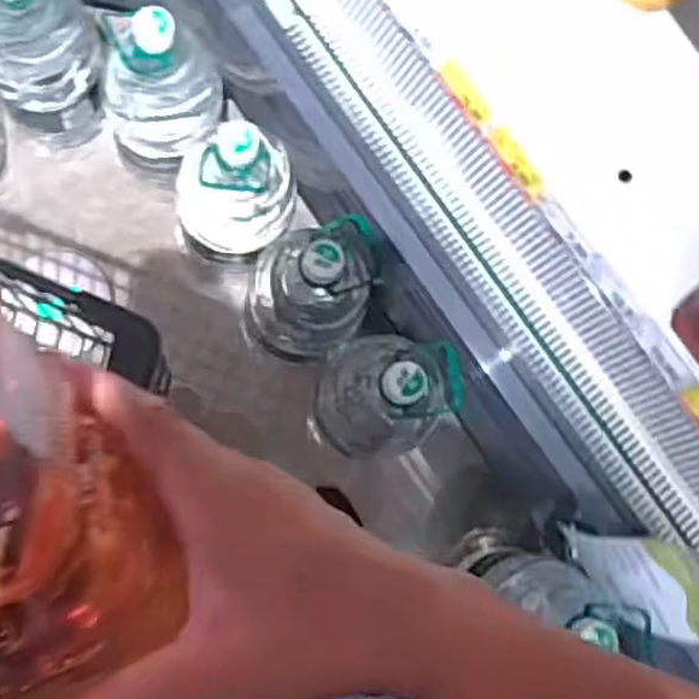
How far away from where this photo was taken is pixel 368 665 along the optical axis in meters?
0.28

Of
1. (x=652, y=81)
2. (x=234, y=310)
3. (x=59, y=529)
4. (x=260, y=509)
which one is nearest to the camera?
(x=59, y=529)

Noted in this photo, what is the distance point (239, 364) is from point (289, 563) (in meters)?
1.02

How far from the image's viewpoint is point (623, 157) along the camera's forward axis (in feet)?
3.50

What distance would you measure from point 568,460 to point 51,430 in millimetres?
858

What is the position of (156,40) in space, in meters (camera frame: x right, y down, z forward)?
(-0.238, -0.372, 0.999)

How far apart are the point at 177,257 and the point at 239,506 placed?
1.05m

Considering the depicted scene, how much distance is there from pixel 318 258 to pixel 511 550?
0.58 metres

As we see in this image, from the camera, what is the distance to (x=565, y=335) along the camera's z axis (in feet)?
3.53

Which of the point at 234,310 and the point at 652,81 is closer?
the point at 652,81

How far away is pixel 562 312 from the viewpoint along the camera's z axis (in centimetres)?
107.1

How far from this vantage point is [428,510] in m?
1.29

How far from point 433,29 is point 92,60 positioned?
46.3 centimetres

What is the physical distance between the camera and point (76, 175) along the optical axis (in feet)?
4.21

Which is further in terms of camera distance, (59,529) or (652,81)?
(652,81)

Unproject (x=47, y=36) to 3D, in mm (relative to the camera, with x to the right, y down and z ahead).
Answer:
(-402, -412, 1076)

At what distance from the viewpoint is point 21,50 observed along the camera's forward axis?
106.6 centimetres

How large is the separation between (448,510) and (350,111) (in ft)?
2.09

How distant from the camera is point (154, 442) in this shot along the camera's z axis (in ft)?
0.92

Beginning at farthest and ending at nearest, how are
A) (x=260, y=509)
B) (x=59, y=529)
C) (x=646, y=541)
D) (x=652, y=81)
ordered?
(x=652, y=81), (x=646, y=541), (x=260, y=509), (x=59, y=529)

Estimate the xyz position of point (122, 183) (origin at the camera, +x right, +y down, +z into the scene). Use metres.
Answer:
(-0.363, -0.259, 1.290)

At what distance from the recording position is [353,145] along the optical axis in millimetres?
1039
